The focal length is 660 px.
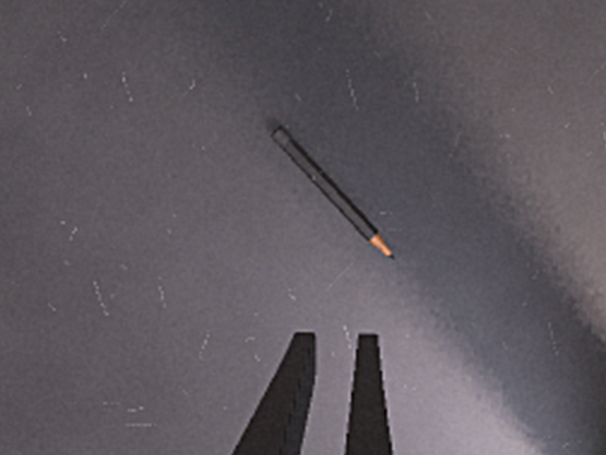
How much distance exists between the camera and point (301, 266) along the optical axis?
0.352 metres

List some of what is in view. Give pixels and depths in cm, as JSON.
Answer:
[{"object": "pencil", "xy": [330, 188], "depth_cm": 33.4}]

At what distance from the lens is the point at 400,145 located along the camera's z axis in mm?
332

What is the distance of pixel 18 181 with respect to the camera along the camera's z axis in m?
0.355

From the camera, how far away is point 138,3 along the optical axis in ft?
1.077

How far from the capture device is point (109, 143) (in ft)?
1.135

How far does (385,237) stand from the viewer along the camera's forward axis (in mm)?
344

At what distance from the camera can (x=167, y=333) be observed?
1.207 ft
